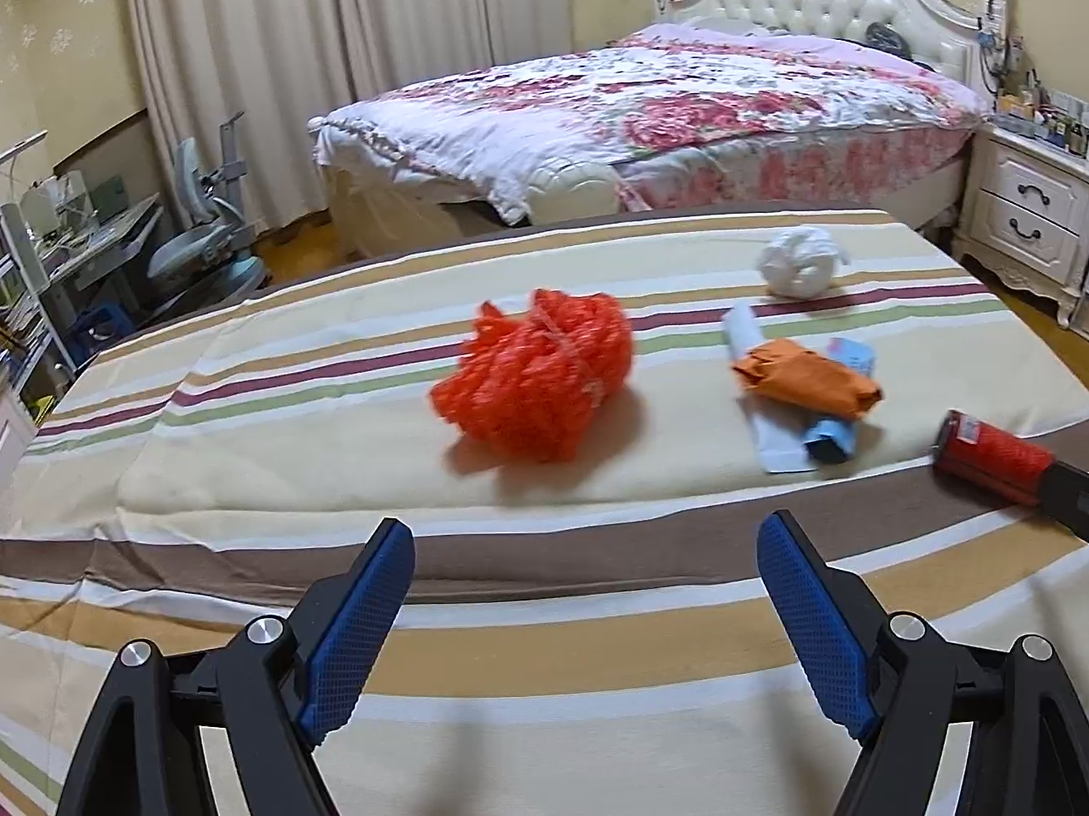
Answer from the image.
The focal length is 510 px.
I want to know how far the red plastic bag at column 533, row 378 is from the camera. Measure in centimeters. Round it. Depth: 17 cm.
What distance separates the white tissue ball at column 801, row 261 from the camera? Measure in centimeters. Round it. Looks like 24 cm.
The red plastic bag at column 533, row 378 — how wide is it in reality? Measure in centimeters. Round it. Somewhere near 6 cm.
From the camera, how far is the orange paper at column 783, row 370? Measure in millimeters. Looks like 182 mm.
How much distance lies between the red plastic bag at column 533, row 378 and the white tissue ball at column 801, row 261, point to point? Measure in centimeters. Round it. Around 16 cm.
